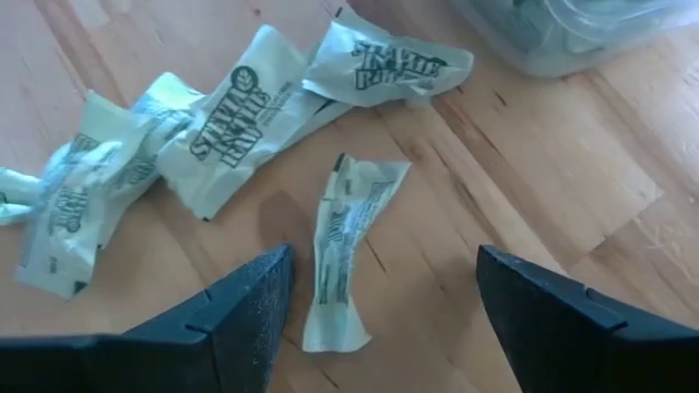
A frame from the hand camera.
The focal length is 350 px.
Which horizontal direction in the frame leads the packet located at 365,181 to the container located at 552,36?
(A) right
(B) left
A
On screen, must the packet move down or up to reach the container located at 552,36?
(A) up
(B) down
A
